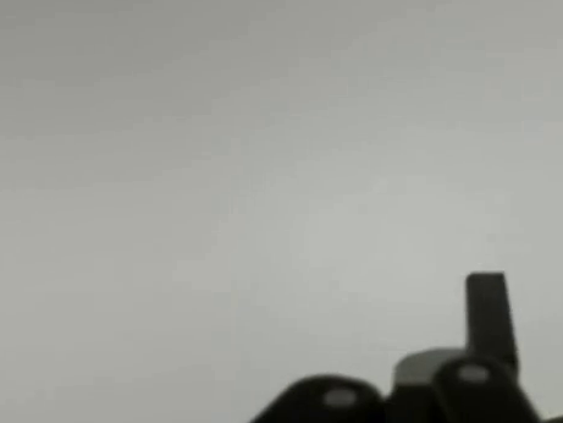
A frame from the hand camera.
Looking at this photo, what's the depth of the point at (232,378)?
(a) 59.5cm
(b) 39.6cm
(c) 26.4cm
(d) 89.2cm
c
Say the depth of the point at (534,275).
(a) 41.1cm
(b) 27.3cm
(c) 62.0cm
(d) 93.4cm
b
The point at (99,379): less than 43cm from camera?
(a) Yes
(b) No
a
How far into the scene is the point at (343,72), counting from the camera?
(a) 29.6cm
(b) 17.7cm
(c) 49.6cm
a
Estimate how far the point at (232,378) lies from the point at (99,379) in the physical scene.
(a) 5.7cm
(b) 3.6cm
b
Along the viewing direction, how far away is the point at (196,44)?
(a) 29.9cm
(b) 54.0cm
a
